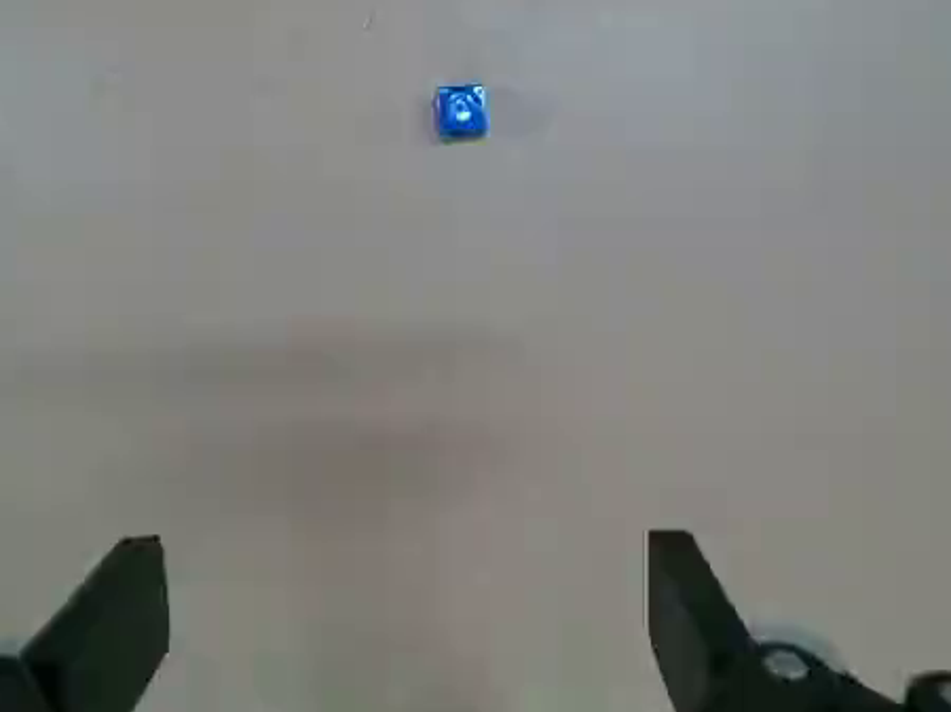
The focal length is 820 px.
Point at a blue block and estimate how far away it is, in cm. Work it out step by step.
Location: (459, 104)
Opposite edges: (434, 111), (487, 111)
Span in the image = 487 - 434 = 53 px
Actual span ~ 3.6 cm
Depth = focal length * actual span / span in the image = 820 * 3.6 / 53 = 55.7 cm
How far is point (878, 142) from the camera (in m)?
0.57
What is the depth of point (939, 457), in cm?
58.9
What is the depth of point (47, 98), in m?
0.59
